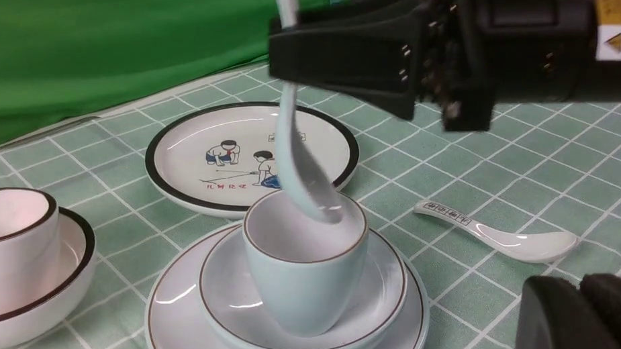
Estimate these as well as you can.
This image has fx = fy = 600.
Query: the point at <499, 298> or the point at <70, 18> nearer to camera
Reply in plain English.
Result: The nearer one is the point at <499, 298>.
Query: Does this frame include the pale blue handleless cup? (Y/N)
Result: Y
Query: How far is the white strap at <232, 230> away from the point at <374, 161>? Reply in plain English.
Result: I don't see any white strap in this image.
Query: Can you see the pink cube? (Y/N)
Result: N
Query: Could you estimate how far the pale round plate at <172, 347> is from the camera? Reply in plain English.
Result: Roughly 37.1 cm from the viewpoint.
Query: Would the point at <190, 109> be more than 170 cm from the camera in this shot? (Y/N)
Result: N
